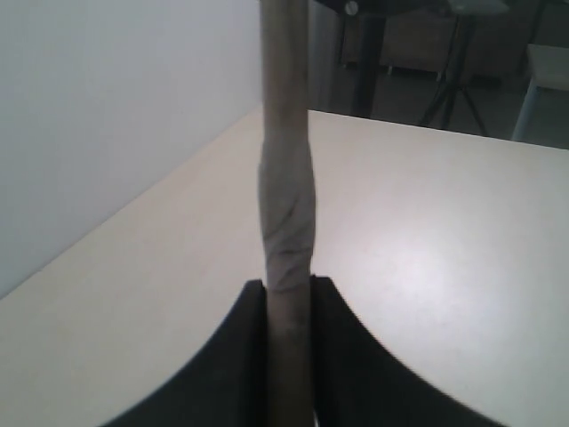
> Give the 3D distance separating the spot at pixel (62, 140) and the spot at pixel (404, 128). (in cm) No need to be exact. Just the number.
67
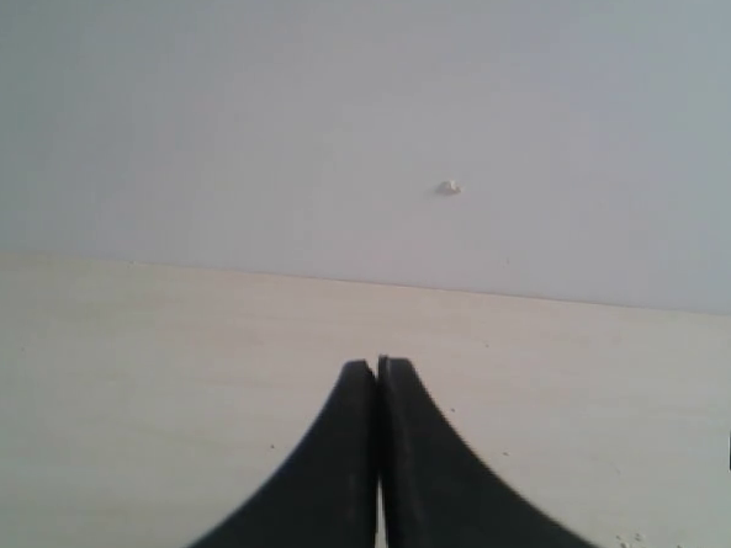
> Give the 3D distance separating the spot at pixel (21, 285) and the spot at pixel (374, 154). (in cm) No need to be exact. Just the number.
37
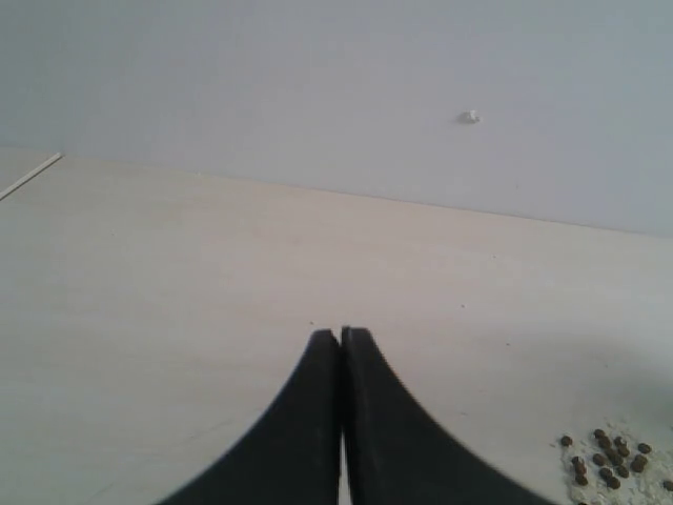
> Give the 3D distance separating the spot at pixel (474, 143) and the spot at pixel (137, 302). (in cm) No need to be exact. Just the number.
44
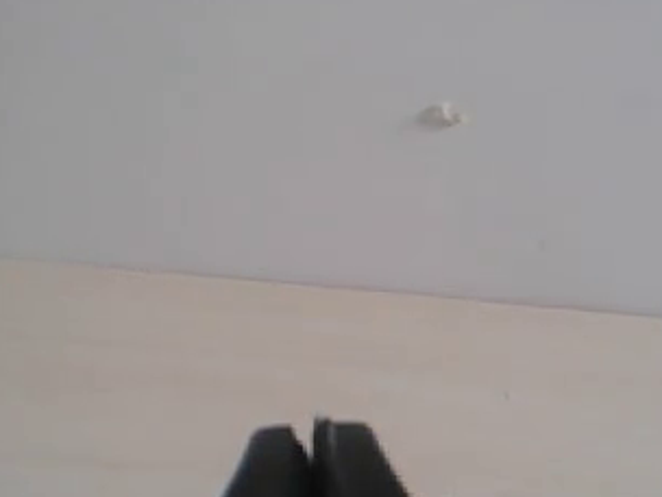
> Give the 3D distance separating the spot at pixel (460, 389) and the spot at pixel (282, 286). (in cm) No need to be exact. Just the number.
15
